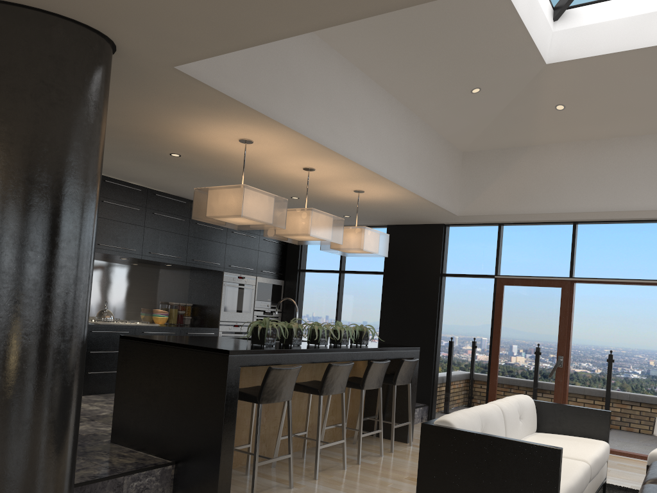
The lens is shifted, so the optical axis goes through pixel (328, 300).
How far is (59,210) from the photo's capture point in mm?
2841

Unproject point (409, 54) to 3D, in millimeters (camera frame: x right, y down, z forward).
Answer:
(707, -2148, 4937)

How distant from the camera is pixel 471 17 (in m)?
4.57

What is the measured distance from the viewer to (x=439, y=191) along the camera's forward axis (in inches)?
263

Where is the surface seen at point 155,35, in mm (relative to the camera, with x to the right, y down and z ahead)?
(-898, -1377, 2943)

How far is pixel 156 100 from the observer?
3.90 metres

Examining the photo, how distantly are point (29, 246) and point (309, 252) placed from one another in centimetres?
656

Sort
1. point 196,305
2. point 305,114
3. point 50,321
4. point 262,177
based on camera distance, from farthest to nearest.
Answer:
point 196,305, point 262,177, point 305,114, point 50,321

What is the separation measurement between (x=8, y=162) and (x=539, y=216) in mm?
5814

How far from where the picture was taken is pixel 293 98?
168 inches

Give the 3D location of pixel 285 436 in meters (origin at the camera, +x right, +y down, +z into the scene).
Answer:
(-0.38, 1.19, 4.98)

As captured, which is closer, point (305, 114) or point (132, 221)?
point (305, 114)

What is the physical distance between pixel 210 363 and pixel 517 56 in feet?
13.0

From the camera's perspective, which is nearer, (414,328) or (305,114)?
(305,114)

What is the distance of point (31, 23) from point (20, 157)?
0.66 meters

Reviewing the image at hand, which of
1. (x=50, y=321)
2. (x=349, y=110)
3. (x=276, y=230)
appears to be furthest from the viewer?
(x=276, y=230)

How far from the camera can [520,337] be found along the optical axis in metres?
7.21

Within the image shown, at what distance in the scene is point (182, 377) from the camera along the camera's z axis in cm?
406

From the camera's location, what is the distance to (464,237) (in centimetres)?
779

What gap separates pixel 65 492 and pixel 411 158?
455 centimetres

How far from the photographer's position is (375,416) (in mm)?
6341

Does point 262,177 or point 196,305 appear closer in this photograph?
point 262,177

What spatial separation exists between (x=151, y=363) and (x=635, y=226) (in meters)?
5.64
